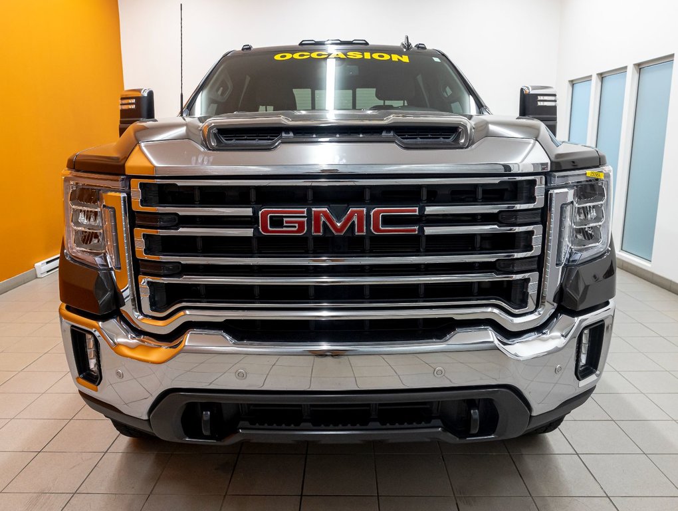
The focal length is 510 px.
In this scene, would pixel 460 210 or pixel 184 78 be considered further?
pixel 184 78

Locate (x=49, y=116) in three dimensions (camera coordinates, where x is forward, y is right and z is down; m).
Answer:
(5.64, -3.18, -1.53)

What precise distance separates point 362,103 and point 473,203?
1271 millimetres

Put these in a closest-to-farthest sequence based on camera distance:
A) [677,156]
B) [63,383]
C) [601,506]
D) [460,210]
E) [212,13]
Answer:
[460,210]
[601,506]
[63,383]
[677,156]
[212,13]

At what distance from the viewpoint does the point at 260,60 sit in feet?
9.53

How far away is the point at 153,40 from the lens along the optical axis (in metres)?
7.54

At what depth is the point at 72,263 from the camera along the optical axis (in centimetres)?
167

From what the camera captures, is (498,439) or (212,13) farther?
(212,13)

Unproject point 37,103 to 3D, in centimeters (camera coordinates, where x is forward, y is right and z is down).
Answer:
(542, -318, -160)

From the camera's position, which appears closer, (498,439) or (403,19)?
(498,439)

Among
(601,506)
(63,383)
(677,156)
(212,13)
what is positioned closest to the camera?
(601,506)

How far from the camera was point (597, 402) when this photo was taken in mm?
2715

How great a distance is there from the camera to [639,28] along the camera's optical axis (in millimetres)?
5438

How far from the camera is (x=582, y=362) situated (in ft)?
5.58

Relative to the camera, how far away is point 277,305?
1569mm

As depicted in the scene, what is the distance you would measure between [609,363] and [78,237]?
3054mm

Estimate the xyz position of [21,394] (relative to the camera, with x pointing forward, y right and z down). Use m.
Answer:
(2.82, -1.74, 0.76)

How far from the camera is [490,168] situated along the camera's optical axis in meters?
1.51

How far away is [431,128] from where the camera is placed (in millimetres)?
1618

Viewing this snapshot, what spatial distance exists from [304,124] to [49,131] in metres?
5.19

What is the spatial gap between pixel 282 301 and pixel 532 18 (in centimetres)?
754

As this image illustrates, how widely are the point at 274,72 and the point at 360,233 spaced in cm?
163

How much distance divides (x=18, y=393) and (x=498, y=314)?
2.66 m
